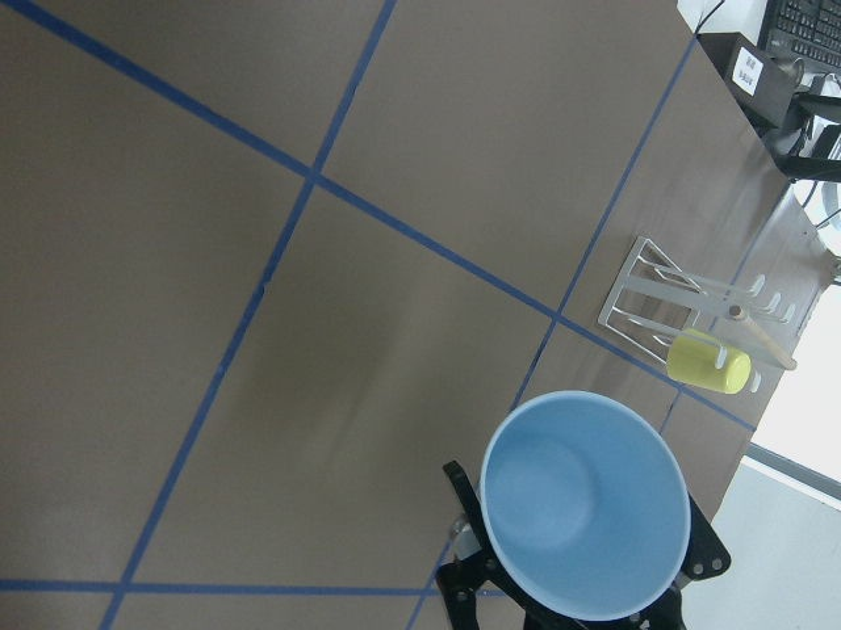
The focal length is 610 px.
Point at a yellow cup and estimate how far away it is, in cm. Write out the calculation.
Position in the image: (690, 361)
Opposite edges: (701, 386), (717, 338)
Span in the image = √((717 - 701)² + (386 - 338)²) = 51 px
True span ≈ 6.7 cm
Depth = focal length · true span / span in the image = 610 · 6.7 / 51 = 80.1 cm
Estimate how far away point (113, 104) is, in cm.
42.4
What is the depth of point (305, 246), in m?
0.545
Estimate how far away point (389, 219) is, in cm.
59.0
